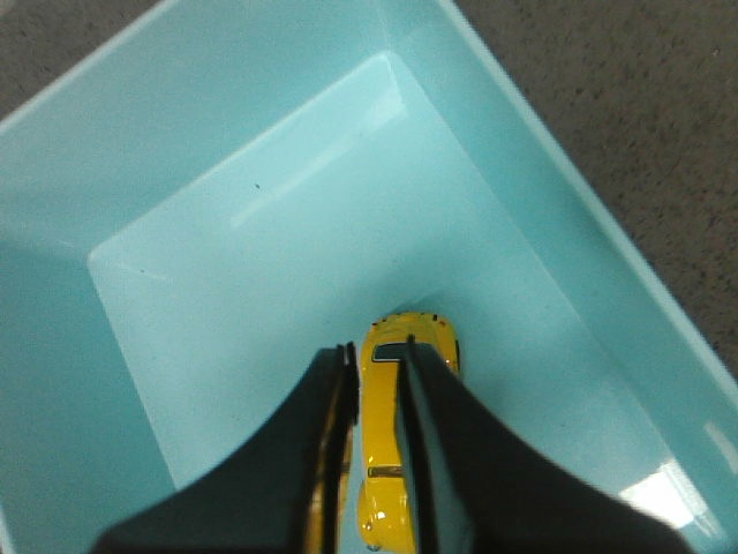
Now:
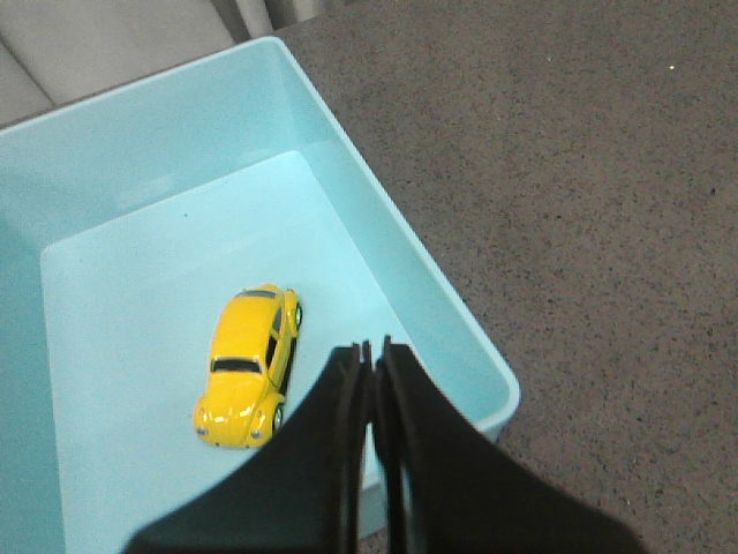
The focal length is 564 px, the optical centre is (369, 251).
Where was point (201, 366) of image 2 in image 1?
hidden
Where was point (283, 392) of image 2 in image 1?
hidden
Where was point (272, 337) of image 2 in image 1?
hidden
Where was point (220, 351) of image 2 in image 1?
[373, 452]
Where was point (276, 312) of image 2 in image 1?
hidden
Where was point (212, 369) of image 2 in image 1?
[370, 475]
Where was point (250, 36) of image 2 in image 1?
out of view
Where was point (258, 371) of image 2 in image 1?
hidden
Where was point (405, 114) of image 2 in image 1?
out of view
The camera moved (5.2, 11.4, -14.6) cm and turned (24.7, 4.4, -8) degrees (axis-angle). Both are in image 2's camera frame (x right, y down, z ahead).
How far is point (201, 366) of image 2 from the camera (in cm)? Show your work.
Match in image 1: hidden, so can't triangulate
Depth ≈ 36.2 cm
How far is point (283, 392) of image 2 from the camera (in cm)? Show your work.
Match in image 1: hidden, so can't triangulate
Depth ≈ 33.5 cm
